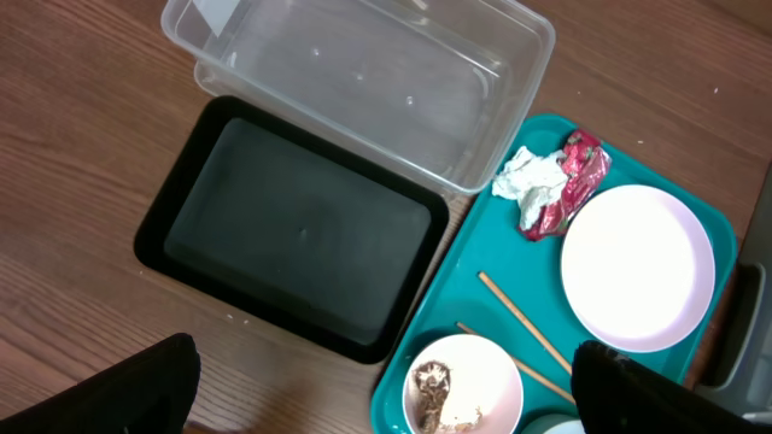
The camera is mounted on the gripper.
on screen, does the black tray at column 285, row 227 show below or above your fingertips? In the image, the black tray at column 285, row 227 is above the fingertips.
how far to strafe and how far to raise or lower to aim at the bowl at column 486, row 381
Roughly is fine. 0.10 m to the right and 0.26 m down, then it's aligned.
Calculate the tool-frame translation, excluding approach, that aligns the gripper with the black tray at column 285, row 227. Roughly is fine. In the gripper frame, pointing the fingers straight at the black tray at column 285, row 227 calls for a shift of 0.11 m to the left and 0.12 m down.
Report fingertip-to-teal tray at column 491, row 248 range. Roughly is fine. About 0.37 m straight-line.
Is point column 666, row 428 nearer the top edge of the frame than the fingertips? No.
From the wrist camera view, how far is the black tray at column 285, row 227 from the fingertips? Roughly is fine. The fingertips are 0.34 m from the black tray at column 285, row 227.
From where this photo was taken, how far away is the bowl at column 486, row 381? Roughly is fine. Roughly 0.41 m.
